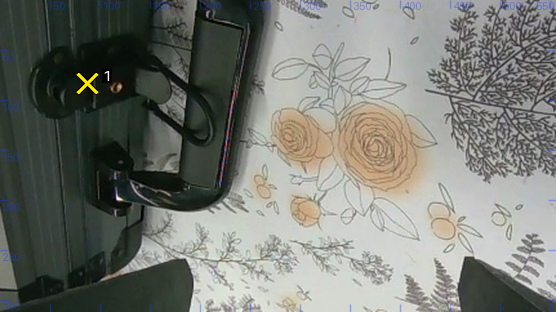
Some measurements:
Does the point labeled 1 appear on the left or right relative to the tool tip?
Left.
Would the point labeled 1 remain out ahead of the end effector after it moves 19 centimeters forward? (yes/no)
No.
